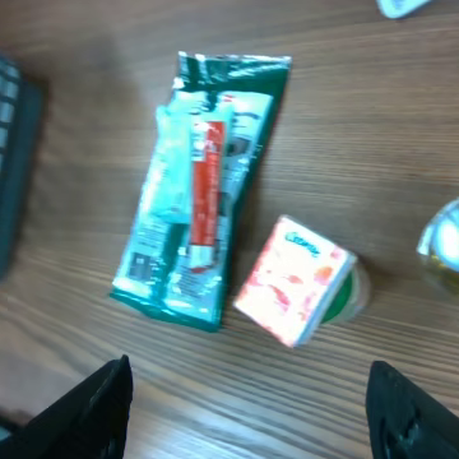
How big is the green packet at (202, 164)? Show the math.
Real size ≈ 29.9 cm
Edges: (161, 318), (233, 55)
Size in the image = √((233 - 161)² + (318 - 55)²) = 273 px
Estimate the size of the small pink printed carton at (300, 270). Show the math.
Real size ≈ 7.1 cm
Edges: (266, 329), (320, 236)
Size in the image = √((320 - 266)² + (329 - 236)²) = 108 px
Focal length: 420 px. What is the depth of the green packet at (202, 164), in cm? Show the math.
Distance from the camera = focal length · real size / size in the image = 420 · 29.9 / 273 = 46.0 cm
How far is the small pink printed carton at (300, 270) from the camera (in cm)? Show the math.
Distance from the camera = focal length · real size / size in the image = 420 · 7.1 / 108 = 27.6 cm
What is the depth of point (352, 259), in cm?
27.2
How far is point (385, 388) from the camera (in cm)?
8.1
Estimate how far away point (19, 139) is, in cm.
60.1
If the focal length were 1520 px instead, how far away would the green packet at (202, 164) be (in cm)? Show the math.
Distance from the camera = focal length · real size / size in the image = 1520 · 29.9 / 273 = 166.5 cm
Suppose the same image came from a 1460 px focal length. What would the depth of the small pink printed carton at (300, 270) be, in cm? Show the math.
Distance from the camera = focal length · real size / size in the image = 1460 · 7.1 / 108 = 96.0 cm
